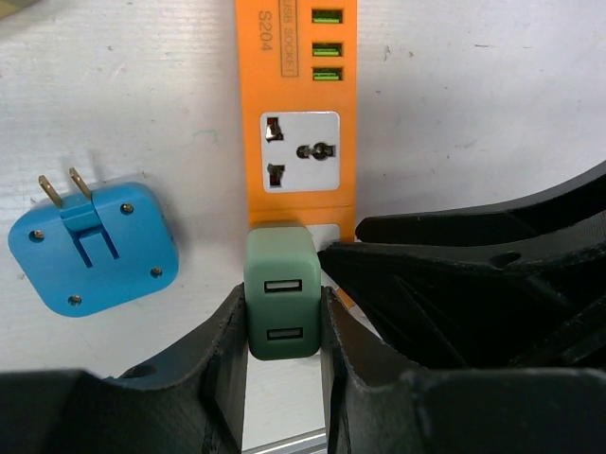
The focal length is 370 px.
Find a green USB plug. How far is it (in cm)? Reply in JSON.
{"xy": [281, 294], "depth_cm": 12.3}
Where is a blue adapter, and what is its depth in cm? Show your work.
Location: (91, 246)
Edges: (18, 261), (160, 212)
Apparent size = √((160 - 18)² + (261 - 212)²) = 150 px
Real size ≈ 6.5 cm
Depth = focal length × real size / apparent size = 370 × 6.5 / 150 = 16.0 cm
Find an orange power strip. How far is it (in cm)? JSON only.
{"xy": [298, 124], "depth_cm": 15.2}
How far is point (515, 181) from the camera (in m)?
0.260
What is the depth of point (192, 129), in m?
0.182
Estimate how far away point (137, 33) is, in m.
0.161
